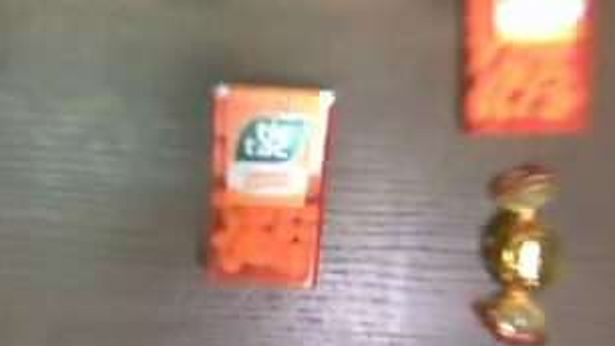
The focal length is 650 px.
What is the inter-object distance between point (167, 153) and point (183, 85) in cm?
2.4

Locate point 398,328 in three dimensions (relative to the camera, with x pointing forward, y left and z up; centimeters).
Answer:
(23.6, -3.2, -5.5)

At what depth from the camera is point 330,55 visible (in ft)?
0.745

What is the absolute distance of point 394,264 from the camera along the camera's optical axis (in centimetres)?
23.5

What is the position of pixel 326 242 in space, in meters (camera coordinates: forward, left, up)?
(0.230, -0.006, -0.024)

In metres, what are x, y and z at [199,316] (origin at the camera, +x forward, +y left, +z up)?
(0.224, 0.038, -0.050)

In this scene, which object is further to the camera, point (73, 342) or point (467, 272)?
point (467, 272)

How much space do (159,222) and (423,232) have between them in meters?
0.092

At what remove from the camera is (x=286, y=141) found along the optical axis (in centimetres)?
21.4

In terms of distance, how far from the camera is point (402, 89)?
0.760ft

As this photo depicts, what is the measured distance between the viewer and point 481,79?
0.752 feet

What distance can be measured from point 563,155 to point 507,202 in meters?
0.025

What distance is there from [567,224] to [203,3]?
14.8cm

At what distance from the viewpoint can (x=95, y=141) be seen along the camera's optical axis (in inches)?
8.49

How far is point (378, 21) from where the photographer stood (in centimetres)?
22.9

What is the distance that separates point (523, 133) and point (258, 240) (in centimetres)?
9.9

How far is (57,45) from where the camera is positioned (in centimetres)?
21.2

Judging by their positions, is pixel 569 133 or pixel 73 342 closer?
pixel 73 342

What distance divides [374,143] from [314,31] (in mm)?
44

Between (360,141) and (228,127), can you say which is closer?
(228,127)

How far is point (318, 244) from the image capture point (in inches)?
8.71
